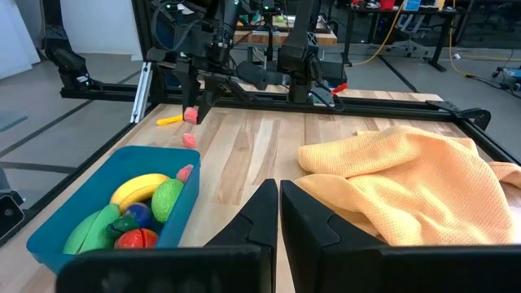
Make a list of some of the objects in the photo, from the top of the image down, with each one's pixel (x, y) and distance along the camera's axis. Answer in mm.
1. orange cloth: [402, 185], 391 mm
2. yellow toy banana: [140, 188], 359 mm
3. green toy fruit: [165, 196], 336 mm
4. green toy fruit: [125, 223], 289 mm
5. green toy fruit: [91, 233], 282 mm
6. red toy tomato: [137, 238], 270 mm
7. teal plastic bin: [46, 243], 266 mm

